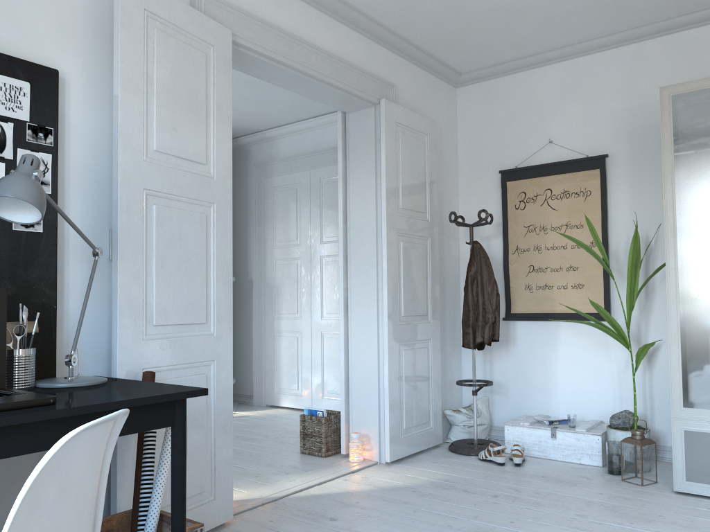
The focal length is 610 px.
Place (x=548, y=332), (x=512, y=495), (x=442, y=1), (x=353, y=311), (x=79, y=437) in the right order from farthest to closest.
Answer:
(x=548, y=332) → (x=353, y=311) → (x=442, y=1) → (x=512, y=495) → (x=79, y=437)

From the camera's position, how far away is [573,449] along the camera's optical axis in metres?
3.88

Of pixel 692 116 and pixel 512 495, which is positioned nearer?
pixel 512 495

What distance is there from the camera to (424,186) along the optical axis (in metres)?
4.33

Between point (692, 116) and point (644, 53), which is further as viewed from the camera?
point (692, 116)

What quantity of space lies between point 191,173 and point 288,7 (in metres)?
1.30

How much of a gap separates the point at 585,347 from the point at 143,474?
124 inches

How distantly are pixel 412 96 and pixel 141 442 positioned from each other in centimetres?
311

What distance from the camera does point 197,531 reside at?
2043mm

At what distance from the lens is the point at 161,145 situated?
100 inches

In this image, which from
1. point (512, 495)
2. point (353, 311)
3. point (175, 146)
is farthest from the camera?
point (353, 311)

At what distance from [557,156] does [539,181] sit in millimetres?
219

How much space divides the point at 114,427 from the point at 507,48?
402cm

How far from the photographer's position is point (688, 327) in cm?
569

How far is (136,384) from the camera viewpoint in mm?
2033

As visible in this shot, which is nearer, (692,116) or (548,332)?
(548,332)

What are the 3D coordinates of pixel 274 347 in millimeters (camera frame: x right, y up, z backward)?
(-804, -704, -6170)

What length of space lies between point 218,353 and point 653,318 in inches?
112

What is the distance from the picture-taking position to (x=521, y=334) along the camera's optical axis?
14.9ft

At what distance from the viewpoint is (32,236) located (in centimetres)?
221

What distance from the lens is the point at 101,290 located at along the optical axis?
2470 mm

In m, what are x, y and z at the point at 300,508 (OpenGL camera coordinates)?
(-0.27, -1.16, -3.07)

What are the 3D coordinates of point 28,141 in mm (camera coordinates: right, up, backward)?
(-1175, 488, -2209)
